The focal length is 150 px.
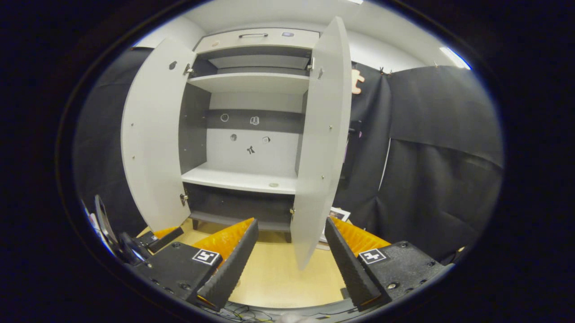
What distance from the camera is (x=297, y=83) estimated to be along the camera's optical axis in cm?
45.6

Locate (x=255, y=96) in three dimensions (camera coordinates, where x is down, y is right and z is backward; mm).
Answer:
(-384, -162, -625)

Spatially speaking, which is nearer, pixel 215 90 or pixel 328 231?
pixel 328 231

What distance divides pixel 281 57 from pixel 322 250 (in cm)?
105.9

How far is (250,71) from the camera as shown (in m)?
0.58

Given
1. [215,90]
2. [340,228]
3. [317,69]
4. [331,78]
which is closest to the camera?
[340,228]

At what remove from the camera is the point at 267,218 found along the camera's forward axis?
2.264 feet

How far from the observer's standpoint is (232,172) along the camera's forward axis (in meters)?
0.64

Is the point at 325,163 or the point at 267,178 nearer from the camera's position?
the point at 325,163

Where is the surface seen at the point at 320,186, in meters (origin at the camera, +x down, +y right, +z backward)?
(0.048, 0.063, -0.276)

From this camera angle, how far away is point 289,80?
0.44m

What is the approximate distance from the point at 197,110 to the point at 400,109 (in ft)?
4.49

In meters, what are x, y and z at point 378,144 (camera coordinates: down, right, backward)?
(-0.193, 0.741, -0.993)

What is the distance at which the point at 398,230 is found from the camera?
78.3 centimetres

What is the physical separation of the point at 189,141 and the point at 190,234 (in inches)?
21.82

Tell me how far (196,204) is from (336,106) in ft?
2.46

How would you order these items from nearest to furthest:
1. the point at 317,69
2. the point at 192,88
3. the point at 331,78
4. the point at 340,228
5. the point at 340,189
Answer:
the point at 340,228 → the point at 331,78 → the point at 317,69 → the point at 192,88 → the point at 340,189

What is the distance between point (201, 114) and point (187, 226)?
70.2 centimetres

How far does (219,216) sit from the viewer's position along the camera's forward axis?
619mm

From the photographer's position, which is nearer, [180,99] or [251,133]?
[180,99]

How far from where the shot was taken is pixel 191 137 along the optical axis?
52.2 cm

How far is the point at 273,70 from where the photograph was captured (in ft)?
1.93

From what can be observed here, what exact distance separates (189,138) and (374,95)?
1.32 meters
